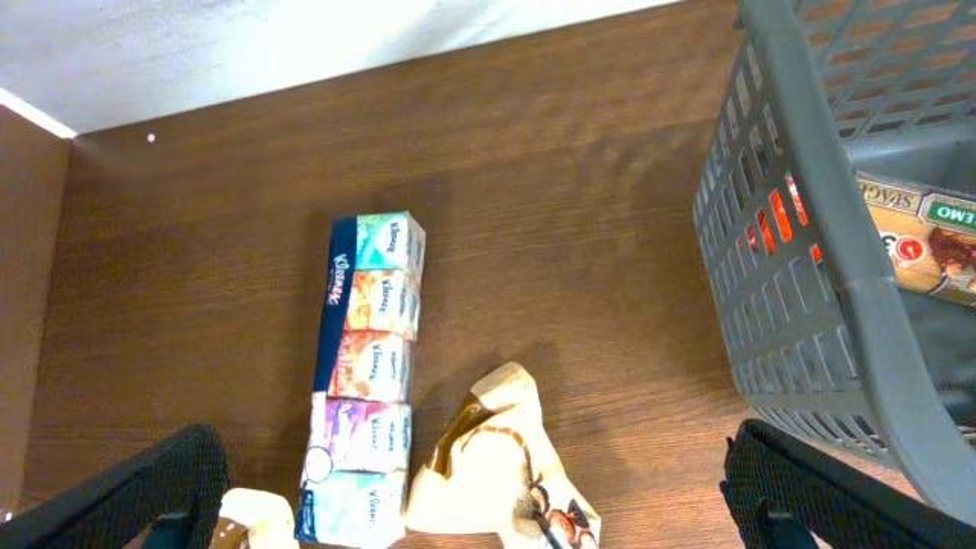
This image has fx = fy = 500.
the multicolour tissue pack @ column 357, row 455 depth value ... 377 mm
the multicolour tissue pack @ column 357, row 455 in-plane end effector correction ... 101 mm left; 217 mm down
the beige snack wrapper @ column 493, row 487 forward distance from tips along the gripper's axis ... 198 mm
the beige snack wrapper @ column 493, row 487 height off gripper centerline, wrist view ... 240 mm down
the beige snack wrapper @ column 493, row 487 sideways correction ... 3 mm right
